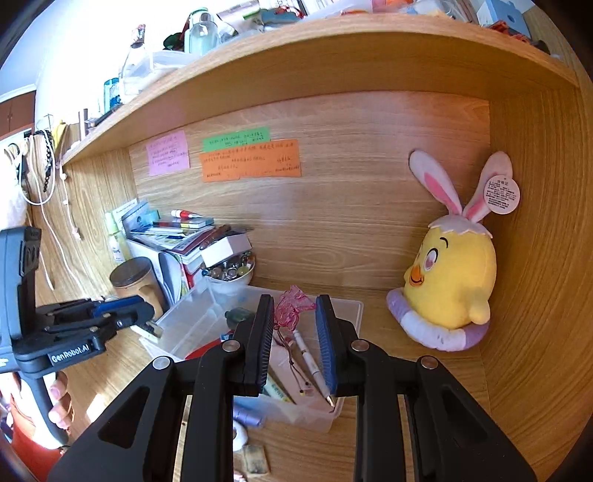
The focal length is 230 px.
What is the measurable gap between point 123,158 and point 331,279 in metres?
0.604

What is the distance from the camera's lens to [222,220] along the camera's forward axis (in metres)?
0.468

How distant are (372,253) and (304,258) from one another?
13.0 centimetres

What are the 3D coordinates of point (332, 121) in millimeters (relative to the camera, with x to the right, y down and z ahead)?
(61, -192, 311)

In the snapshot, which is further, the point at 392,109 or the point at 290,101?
the point at 290,101

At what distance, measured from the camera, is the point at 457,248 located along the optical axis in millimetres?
216

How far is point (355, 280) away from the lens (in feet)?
1.395

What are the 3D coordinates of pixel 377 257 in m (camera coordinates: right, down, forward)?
(0.152, 0.020, 0.390)

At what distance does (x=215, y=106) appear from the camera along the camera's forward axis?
272mm

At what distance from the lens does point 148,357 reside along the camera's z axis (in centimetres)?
29.5

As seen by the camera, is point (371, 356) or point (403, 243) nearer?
point (371, 356)

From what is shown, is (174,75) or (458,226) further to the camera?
(458,226)

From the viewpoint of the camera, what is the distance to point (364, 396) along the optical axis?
2.04 inches

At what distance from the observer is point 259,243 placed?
1.508ft

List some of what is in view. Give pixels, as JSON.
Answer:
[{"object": "overhead shelf", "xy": [334, 48]}]

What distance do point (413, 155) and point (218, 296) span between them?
0.392 metres

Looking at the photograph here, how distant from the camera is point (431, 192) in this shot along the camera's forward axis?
28.6 cm

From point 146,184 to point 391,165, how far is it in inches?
22.35
